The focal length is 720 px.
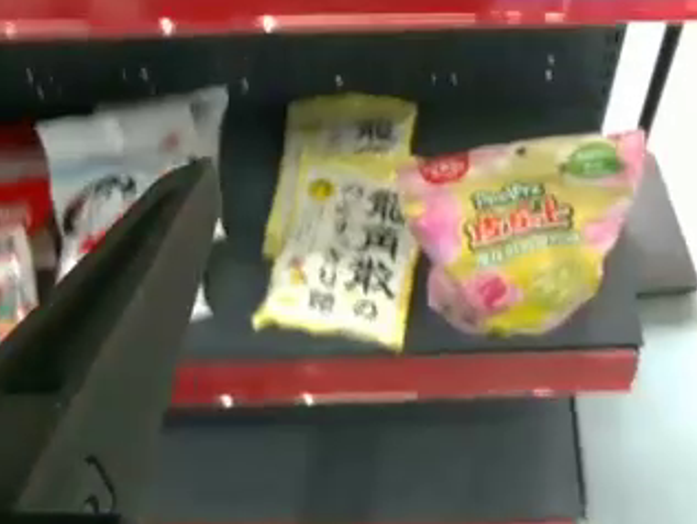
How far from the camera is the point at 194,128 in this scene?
0.723m

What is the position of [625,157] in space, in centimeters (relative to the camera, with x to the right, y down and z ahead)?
(19.2, -7.2, 48.0)

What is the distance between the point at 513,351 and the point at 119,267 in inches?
21.73

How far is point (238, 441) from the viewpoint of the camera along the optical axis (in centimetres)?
105.8

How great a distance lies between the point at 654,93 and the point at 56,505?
1040 mm

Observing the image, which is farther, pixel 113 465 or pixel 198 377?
pixel 198 377

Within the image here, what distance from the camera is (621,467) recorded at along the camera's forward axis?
3.459 ft

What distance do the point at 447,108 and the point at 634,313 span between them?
0.978 ft

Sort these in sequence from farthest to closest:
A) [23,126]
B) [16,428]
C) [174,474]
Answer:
[174,474] > [23,126] > [16,428]

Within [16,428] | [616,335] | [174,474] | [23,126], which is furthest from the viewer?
[174,474]

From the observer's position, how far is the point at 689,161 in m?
1.358

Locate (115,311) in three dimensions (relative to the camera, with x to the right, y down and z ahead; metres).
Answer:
(-0.028, 0.006, 0.092)

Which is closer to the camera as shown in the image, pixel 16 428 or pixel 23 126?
pixel 16 428

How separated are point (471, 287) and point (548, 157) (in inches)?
5.17

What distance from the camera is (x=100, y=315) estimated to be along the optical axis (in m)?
0.092

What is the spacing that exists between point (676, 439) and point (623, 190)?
717 millimetres

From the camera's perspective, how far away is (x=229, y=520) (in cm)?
101.0

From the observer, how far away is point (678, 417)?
108.8cm

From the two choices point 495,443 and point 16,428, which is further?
point 495,443

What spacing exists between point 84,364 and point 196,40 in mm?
719

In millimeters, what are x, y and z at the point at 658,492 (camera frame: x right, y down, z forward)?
(452, 336, 1030)

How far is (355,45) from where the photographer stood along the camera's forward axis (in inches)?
29.00

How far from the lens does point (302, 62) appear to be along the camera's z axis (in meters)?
0.762
